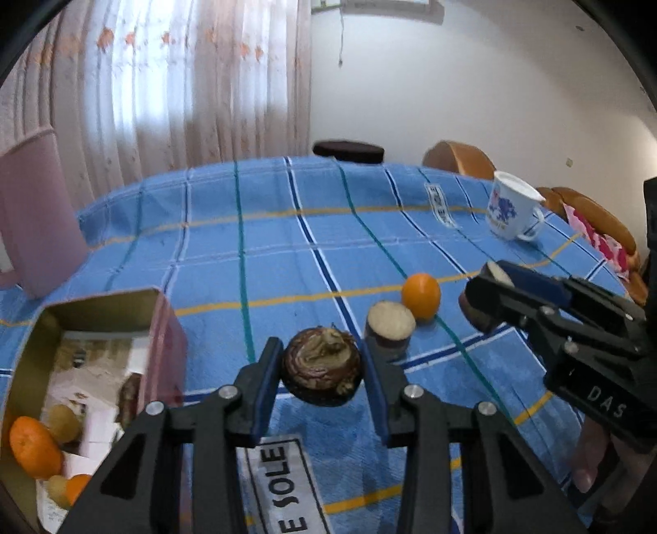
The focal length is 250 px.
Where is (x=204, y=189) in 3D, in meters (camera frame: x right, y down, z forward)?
(-0.167, -0.131, 0.315)

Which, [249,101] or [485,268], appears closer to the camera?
[485,268]

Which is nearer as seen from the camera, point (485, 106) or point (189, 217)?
point (189, 217)

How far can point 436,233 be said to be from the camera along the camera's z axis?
32.3 centimetres

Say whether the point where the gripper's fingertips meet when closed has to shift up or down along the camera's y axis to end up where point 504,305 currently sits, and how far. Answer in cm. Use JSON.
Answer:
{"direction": "up", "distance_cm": 2.3}

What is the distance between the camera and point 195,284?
218 mm

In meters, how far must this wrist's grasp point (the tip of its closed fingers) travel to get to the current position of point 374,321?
0.046

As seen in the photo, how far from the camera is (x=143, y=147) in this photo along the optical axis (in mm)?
798

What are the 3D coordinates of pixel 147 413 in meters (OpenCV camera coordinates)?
(-0.057, 0.043, 0.059)

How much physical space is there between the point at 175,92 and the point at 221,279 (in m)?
1.210

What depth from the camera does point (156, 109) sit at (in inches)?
29.25

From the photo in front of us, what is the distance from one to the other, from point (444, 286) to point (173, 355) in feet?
0.798

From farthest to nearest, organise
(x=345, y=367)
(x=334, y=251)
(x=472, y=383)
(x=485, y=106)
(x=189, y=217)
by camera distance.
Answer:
(x=485, y=106) > (x=189, y=217) > (x=334, y=251) > (x=472, y=383) > (x=345, y=367)

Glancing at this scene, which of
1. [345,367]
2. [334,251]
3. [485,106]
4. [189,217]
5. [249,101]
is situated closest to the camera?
[345,367]

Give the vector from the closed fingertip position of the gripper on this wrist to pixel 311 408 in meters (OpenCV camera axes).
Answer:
(-0.005, 0.043, 0.008)

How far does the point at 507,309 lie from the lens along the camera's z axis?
0.306 ft

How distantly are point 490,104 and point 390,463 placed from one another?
2763 mm

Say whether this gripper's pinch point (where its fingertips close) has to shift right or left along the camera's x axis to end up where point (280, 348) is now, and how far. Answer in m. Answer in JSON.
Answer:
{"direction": "left", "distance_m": 0.018}

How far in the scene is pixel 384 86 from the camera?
1781 millimetres

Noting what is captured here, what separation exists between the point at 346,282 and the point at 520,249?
12.84 inches

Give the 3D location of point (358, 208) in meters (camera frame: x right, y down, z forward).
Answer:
(0.054, -0.105, 0.349)

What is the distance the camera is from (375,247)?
28.3 cm

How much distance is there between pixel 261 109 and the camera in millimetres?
1464

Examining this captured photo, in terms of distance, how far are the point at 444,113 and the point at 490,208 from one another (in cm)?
220.1

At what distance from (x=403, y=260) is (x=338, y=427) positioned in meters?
0.191

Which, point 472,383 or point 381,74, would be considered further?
point 381,74

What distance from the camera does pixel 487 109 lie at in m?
1.574
